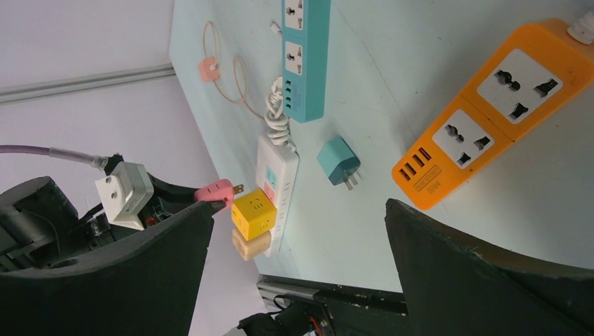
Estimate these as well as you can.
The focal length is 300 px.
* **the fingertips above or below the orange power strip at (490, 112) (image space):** below
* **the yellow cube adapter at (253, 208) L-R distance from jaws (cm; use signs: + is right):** -7.9
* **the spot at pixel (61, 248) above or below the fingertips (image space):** below
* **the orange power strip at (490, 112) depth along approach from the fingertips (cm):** 7.2
